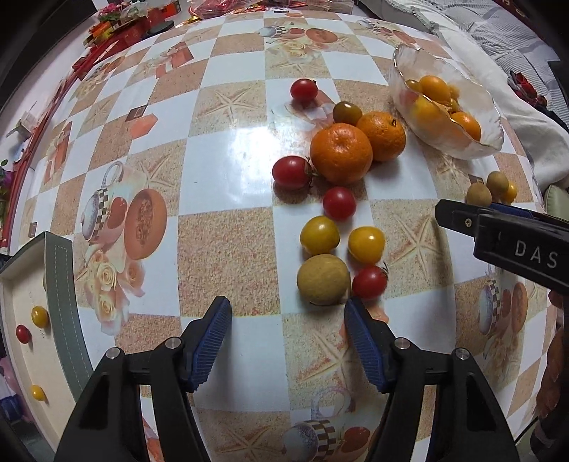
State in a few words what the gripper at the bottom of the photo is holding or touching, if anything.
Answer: Nothing gripped; its jaws are open
the depth at the spot at x=287, y=305?
Answer: Its depth is about 124 millimetres.
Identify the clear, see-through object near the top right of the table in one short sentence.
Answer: It is a clear bowl with some small orange-yellow fruit in it.
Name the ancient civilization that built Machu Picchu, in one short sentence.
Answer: Machu Picchu was built by the Inca civilization.
Camera-to-tan round fruit at x=323, y=279 range?
Answer: Depth: 108 millimetres.
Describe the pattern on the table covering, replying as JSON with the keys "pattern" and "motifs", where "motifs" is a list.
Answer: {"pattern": "checkered", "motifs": ["starfish", "cups", "roses"]}
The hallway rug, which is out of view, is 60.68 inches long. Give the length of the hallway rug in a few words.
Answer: 60.68 inches
How far is the spot at x=159, y=410 from the tan round fruit at x=323, y=279?
Answer: They're about 91 millimetres apart.
Depth estimate for the spot at x=159, y=410, please.
Answer: That's 42 millimetres.
